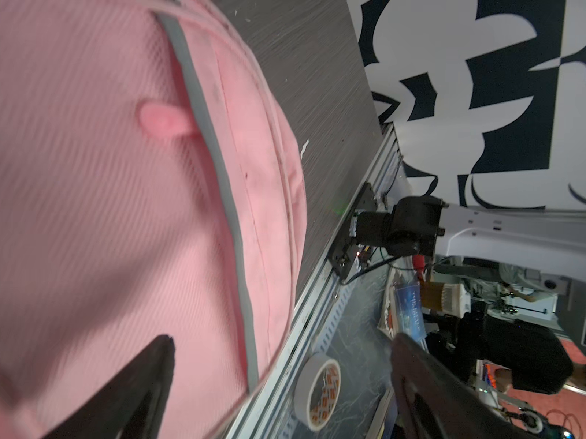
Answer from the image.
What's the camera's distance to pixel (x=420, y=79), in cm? 55.1
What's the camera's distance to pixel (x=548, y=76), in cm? 46.0
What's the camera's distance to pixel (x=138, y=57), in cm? 8.7
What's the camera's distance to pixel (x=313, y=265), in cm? 40.2
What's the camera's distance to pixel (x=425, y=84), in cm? 55.5
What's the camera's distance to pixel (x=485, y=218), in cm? 34.6
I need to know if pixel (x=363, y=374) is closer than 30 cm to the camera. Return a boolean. false
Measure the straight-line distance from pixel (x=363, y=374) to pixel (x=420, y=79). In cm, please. 61.4
